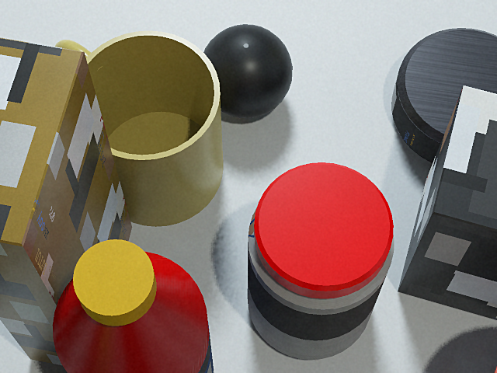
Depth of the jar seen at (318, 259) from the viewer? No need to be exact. 45 cm
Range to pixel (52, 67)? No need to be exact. 40 cm
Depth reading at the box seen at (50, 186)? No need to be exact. 39 cm
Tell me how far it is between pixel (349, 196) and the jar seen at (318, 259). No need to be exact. 4 cm
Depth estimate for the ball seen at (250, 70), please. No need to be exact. 56 cm
